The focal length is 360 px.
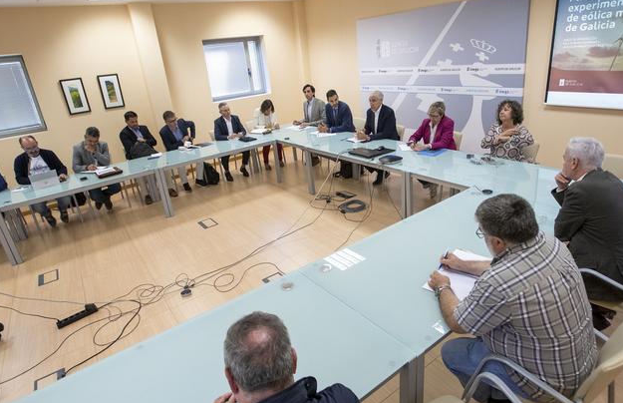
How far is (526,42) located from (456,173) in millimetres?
2376

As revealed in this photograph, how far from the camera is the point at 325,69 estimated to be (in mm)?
7375

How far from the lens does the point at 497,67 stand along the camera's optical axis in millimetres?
4624

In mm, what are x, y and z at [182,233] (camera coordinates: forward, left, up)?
(4255, 1557, -390)

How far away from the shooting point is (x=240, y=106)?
7093mm

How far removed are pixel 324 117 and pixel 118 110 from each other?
3452 mm

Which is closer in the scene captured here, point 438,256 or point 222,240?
point 438,256

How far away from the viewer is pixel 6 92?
16.6ft

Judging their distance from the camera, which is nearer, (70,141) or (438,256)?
(438,256)

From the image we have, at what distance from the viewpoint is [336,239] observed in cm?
377

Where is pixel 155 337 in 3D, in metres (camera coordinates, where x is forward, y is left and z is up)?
(1.46, 0.65, -0.56)

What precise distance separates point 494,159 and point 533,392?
2.41m

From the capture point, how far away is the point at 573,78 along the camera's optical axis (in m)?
3.99

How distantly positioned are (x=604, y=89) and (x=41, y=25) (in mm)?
7199

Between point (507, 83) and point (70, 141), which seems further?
point (70, 141)

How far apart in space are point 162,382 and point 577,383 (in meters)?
1.50

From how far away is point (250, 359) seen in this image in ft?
3.04

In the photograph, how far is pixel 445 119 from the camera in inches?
160

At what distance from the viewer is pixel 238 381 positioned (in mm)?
932

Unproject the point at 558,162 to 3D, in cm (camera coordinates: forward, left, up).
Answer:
(440, -299, 48)

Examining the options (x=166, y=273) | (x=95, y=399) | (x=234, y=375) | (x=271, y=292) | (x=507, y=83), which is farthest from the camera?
(x=507, y=83)

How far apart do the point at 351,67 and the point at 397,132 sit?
2625 mm

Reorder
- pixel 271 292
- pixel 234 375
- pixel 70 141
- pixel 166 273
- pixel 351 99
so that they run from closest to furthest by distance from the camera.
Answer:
pixel 234 375 < pixel 271 292 < pixel 166 273 < pixel 70 141 < pixel 351 99
